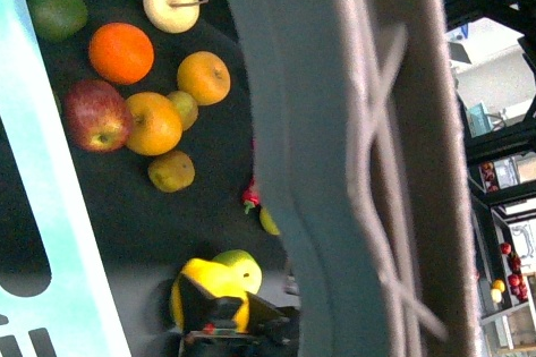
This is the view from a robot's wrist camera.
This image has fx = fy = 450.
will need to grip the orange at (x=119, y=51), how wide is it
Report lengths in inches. 3.0
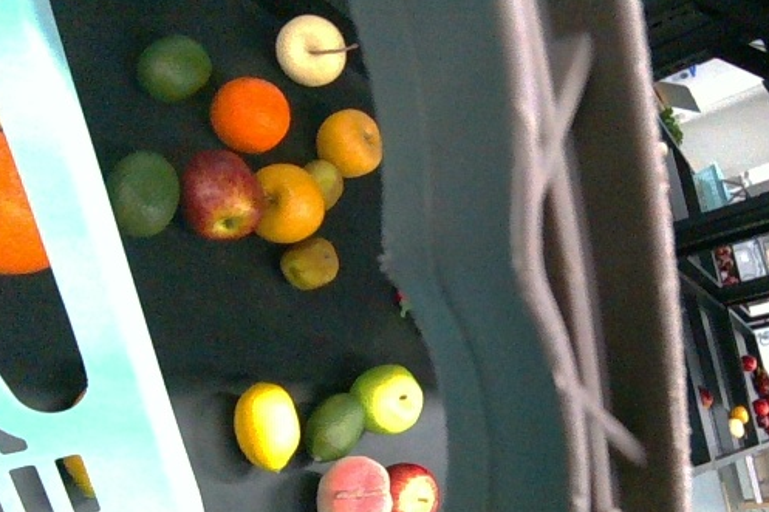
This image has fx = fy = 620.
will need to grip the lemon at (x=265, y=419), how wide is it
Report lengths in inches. 2.2
